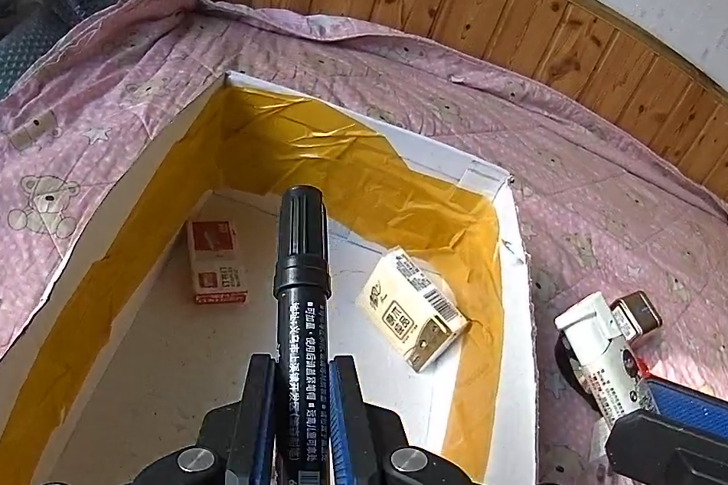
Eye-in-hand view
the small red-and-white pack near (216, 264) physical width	0.037 meters
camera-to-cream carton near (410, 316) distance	0.315 meters
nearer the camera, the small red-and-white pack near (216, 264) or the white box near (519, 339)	the white box
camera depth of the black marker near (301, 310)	0.123 meters
